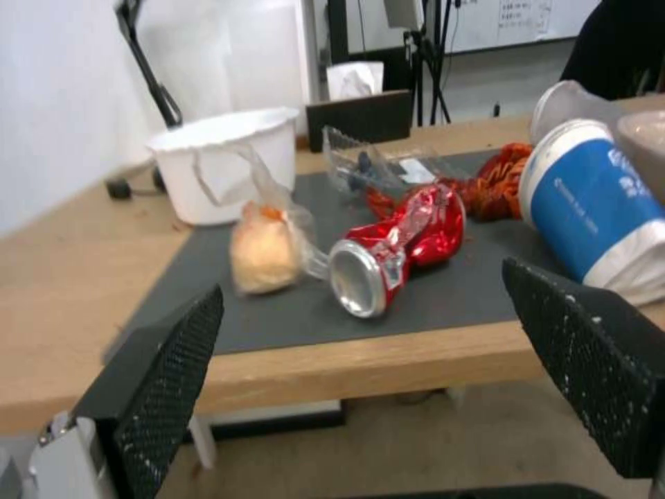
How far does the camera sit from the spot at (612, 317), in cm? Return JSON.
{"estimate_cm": 7.8}

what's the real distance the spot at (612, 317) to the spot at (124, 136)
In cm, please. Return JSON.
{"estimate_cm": 96.5}

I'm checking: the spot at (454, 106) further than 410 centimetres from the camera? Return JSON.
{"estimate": false}

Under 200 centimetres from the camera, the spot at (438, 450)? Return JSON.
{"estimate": true}

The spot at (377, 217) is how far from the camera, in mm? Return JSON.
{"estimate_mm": 418}

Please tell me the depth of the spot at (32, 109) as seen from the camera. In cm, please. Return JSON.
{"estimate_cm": 79.2}

